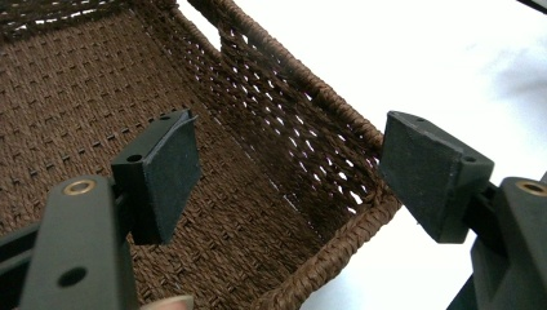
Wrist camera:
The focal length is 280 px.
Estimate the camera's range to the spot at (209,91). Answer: Somewhere near 255 millimeters.
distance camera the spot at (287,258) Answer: It's roughly 203 millimeters from the lens.
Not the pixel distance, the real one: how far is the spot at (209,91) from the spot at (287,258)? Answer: It's about 158 millimeters.
